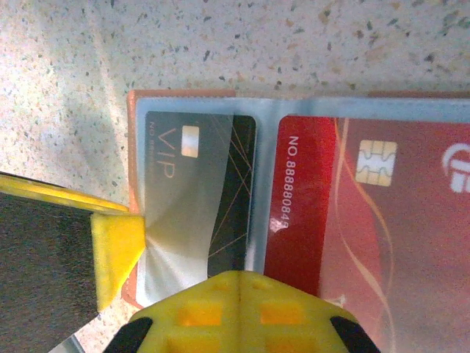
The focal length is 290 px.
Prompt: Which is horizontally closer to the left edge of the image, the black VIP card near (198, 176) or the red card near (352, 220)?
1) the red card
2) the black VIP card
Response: 2

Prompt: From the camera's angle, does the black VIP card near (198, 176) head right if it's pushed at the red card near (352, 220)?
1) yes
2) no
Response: 1

